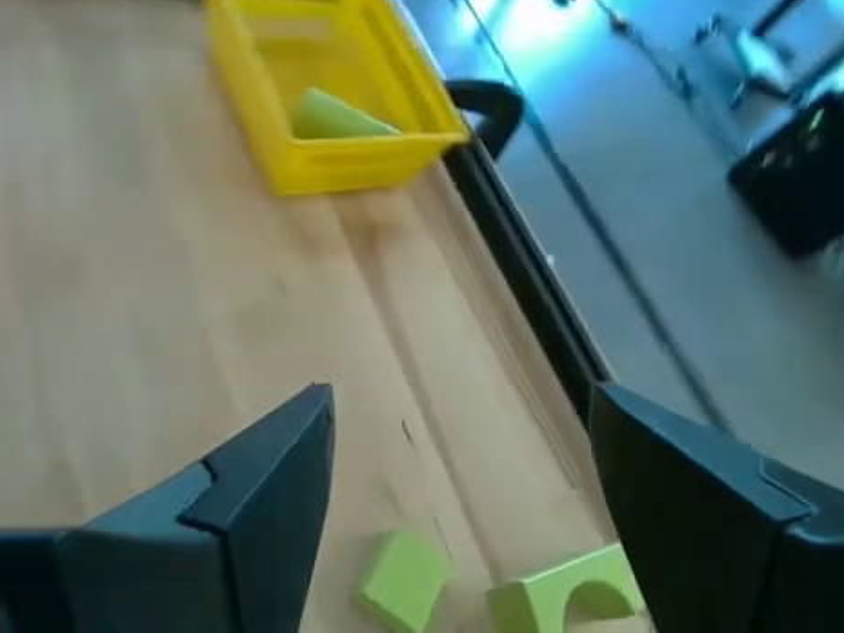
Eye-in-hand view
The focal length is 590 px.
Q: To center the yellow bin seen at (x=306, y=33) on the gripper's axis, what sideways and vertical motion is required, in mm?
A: left 83 mm and up 89 mm
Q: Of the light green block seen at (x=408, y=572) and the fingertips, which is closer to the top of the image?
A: the fingertips
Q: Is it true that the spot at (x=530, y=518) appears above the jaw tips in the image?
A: no
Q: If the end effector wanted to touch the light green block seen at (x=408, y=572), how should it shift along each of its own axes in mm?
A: left 13 mm, down 130 mm and forward 91 mm
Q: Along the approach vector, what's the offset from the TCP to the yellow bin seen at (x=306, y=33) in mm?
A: 337 mm
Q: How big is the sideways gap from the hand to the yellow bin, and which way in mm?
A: left 83 mm
